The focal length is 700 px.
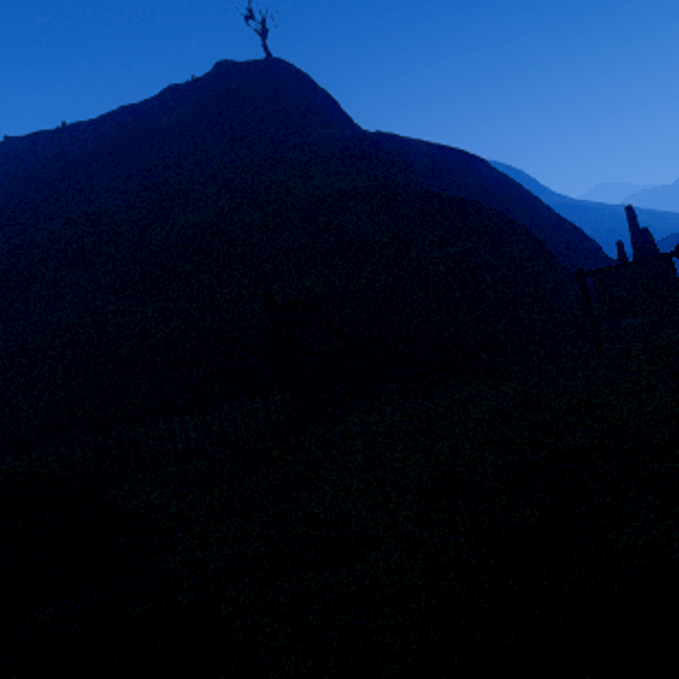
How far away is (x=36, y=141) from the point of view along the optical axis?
50.6 m

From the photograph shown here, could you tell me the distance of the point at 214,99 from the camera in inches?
1788

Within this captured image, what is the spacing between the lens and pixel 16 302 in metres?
27.7

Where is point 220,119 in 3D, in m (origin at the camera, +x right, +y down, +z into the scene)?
(-7.24, -13.76, 44.49)

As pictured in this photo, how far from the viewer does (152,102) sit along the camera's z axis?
49.4m

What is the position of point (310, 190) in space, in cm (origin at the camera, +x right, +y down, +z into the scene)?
(-100, -568, 2669)

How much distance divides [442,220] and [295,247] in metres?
5.29

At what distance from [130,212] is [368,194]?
42.3 feet

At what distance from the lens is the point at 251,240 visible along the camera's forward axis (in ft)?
77.4

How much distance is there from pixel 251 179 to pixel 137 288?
31.1 ft

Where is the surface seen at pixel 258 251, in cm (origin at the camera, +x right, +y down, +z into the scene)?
(-255, -288, 2323)

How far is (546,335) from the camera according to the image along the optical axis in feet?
68.1

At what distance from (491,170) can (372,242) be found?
23009mm

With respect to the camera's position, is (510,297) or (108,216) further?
(108,216)

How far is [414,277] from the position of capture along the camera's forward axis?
1997cm

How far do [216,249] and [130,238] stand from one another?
198 inches

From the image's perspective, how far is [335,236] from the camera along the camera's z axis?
23.0m

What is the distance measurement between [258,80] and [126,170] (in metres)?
11.2

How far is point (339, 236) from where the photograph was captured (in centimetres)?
2302
